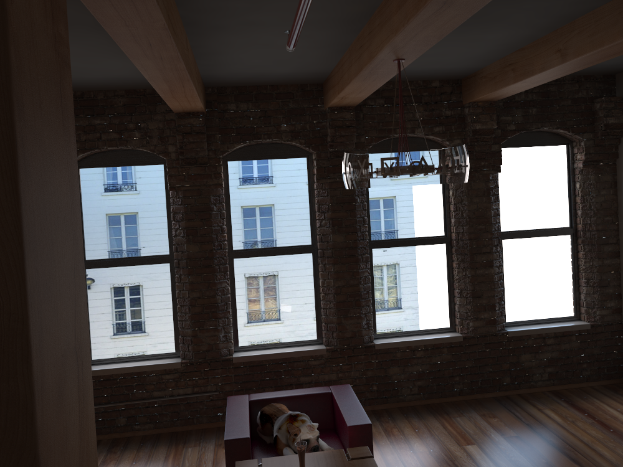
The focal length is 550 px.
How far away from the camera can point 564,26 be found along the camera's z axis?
12.6 feet

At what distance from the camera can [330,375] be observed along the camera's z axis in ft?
18.9

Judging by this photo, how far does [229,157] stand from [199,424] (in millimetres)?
2714

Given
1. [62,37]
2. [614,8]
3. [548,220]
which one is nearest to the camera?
[62,37]

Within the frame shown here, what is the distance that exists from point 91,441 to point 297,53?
12.0ft

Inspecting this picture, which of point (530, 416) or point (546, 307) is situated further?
point (546, 307)

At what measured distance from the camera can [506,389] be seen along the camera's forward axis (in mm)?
6024

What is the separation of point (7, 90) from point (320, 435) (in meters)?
4.25

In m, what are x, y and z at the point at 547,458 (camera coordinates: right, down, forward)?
(1.95, 1.85, 4.64)

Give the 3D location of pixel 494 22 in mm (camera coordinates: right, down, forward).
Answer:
(1246, -1436, 3674)

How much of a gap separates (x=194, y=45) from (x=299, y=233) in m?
2.49

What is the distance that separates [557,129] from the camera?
19.2ft

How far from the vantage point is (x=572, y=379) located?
20.1ft

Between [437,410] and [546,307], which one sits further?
[546,307]

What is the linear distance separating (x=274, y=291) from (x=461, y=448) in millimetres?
2298

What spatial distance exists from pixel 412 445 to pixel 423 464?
35 cm

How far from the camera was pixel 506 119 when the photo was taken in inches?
227

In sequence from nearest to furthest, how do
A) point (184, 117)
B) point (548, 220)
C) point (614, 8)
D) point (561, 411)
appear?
point (614, 8) → point (184, 117) → point (561, 411) → point (548, 220)

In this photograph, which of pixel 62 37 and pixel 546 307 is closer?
pixel 62 37

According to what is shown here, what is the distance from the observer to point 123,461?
5.04 meters

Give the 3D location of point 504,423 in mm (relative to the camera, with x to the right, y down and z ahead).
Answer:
(1839, 1806, 5332)

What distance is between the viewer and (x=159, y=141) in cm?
535

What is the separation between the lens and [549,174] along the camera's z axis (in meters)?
6.13
